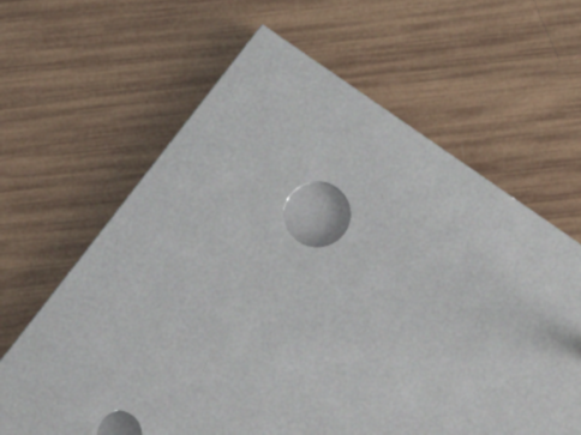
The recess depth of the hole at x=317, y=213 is 0.4 cm.
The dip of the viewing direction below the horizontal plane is 80°.
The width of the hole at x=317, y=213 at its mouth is 2.0 cm.
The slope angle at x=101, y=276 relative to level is 0°.
